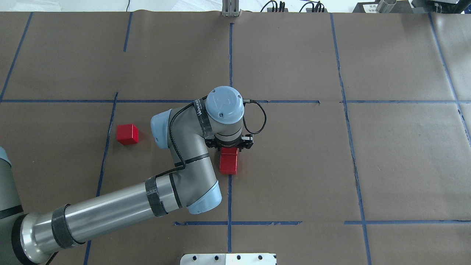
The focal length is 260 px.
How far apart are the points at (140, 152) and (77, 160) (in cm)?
20.2
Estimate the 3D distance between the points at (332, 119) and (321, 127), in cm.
5.3
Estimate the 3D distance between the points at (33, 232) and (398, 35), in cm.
126.0
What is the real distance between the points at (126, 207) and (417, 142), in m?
0.887
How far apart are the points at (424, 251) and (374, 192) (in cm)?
20.0
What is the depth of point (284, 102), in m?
0.900
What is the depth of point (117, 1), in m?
1.201
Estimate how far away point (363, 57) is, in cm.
97.1
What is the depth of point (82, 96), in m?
0.897
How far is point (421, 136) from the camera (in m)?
0.855
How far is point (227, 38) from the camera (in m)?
0.990
